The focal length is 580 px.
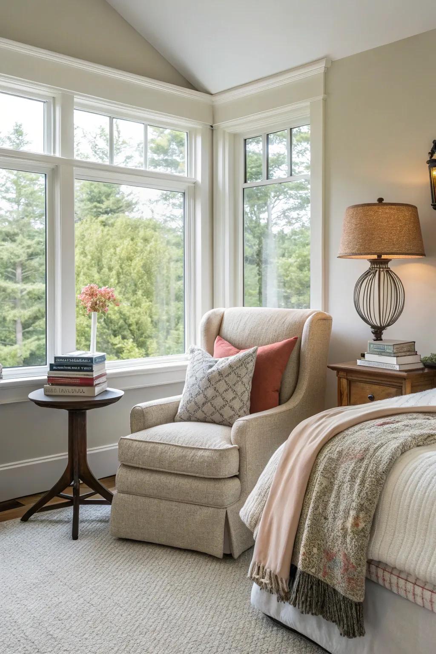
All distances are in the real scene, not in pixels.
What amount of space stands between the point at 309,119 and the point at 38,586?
2962 mm

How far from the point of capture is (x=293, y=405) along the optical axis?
2.87 m

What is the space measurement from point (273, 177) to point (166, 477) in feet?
7.21

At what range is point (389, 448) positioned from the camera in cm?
163

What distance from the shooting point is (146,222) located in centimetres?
389

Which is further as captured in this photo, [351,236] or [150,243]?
[150,243]

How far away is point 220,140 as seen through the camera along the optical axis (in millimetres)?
4082

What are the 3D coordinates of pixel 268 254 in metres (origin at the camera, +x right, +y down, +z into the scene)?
(0.34, -0.49, 3.93)

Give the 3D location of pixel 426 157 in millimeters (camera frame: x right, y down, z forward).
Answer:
(1074, -875, 2994)

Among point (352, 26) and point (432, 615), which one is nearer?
point (432, 615)

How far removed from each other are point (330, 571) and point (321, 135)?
2612mm

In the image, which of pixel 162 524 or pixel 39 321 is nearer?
pixel 162 524

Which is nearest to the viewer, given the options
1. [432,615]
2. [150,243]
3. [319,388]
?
[432,615]

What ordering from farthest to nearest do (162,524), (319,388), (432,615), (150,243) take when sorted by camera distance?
(150,243), (319,388), (162,524), (432,615)

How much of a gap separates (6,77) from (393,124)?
2.11 metres

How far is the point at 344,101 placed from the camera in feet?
11.0

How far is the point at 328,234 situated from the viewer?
347 centimetres

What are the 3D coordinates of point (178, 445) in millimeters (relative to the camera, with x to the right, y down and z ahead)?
(-175, 524, 2576)

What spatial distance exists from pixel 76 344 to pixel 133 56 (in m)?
1.88

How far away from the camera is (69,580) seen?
2.31 meters

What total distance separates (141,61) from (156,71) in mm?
121

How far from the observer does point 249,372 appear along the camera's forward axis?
2.86 m

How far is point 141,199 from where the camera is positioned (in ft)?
12.6
